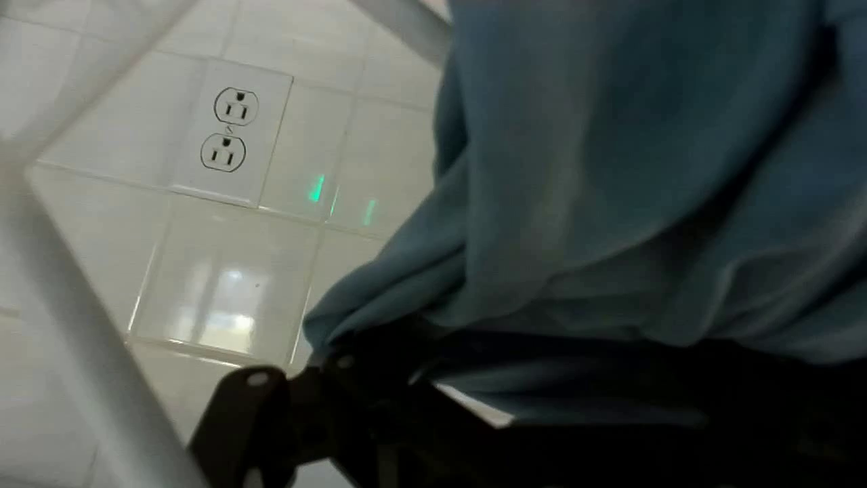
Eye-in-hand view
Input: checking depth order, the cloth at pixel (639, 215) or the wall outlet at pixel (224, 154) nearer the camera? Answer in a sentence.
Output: Comparing how far the cloth at pixel (639, 215) and the wall outlet at pixel (224, 154) are from the camera, the nearer is the cloth.
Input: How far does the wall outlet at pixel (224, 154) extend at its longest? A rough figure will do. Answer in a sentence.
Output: In the real world, the longest dimension of the wall outlet at pixel (224, 154) is about 11 centimetres.
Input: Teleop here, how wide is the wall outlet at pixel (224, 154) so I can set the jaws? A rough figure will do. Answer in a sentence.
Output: For the wall outlet at pixel (224, 154), the width is 7 centimetres.
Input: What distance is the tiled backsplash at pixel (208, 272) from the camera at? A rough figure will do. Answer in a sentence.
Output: The depth of the tiled backsplash at pixel (208, 272) is 38 centimetres.
